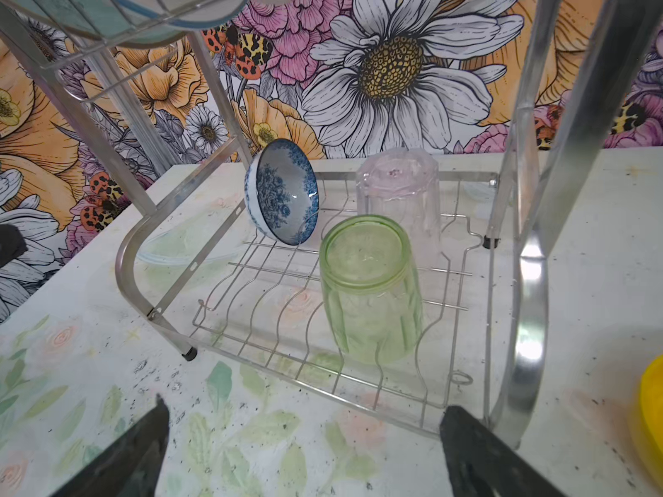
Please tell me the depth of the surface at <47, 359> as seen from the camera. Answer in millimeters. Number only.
366

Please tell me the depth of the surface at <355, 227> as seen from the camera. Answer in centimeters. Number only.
20.7

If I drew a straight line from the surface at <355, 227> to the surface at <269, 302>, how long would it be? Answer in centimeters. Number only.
20.0

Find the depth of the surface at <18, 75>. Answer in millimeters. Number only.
497

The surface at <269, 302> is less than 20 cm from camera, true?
no

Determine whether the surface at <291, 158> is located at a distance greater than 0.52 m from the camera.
no

